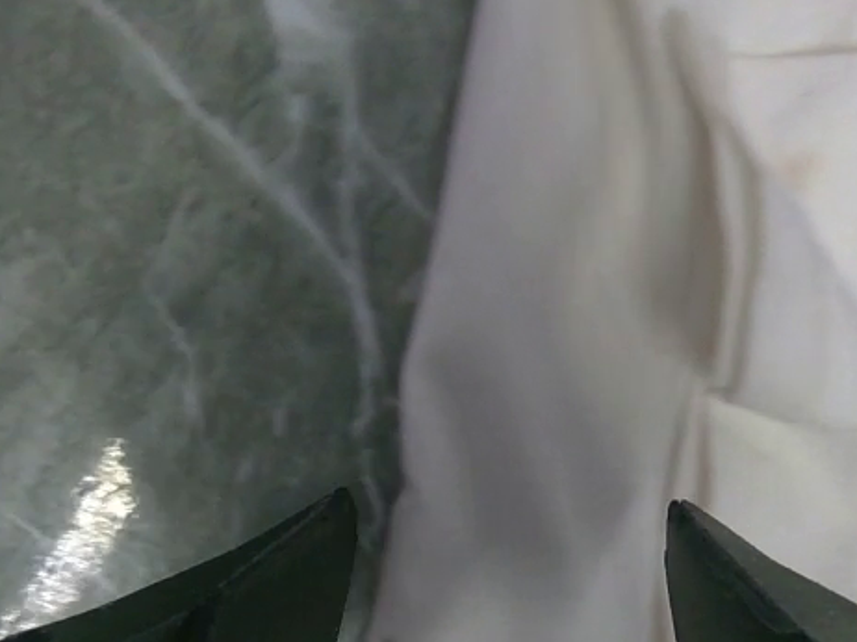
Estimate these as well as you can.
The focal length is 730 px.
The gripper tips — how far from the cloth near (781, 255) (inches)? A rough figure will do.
The gap between the jaw tips and the cloth near (781, 255) is about 4 in.

